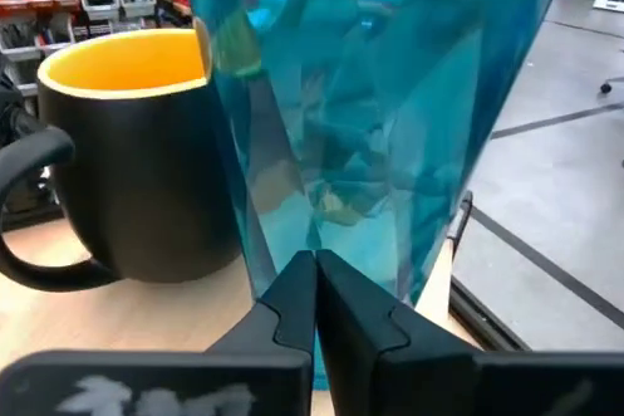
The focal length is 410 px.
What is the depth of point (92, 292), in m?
0.210
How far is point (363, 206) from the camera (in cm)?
10.7
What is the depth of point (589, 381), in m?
0.035
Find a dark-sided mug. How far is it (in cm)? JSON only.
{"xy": [129, 107], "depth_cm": 14.5}
